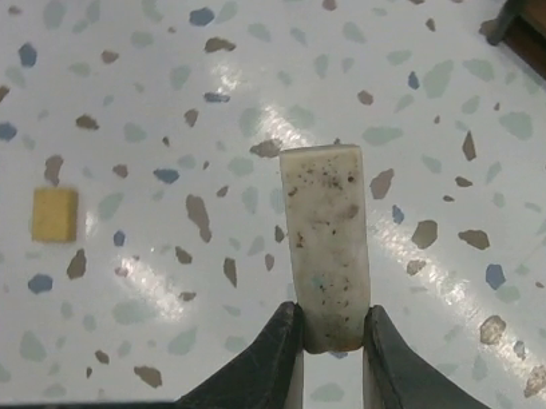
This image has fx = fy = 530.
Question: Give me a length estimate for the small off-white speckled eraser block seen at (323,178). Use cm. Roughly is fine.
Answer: 5 centimeters

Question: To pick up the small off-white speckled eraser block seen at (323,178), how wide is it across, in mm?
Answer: 18 millimeters

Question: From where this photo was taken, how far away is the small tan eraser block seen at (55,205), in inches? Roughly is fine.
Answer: 12 inches

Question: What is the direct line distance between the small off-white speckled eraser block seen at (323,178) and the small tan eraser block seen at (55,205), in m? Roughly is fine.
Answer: 0.26 meters

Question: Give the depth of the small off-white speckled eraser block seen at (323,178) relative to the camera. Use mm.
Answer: 124 millimeters

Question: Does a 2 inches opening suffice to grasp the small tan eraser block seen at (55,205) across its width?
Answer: yes

